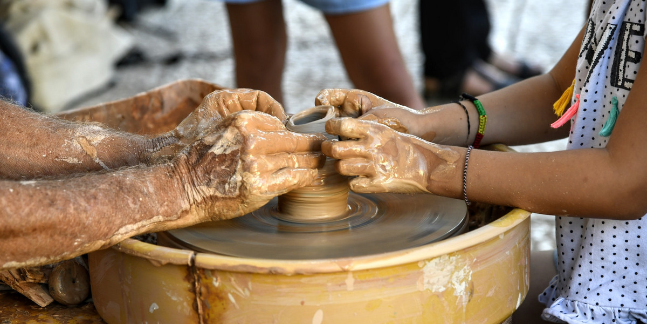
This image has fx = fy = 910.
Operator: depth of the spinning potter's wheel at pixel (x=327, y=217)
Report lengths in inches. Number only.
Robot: 38.2
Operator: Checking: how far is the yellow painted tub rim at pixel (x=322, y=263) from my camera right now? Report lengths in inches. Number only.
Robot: 30.8
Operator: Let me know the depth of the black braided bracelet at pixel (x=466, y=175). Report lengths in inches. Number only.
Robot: 35.3
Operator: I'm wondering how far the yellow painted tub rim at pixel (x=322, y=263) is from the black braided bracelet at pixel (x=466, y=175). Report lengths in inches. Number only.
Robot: 7.7
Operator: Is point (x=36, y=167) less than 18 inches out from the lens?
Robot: no
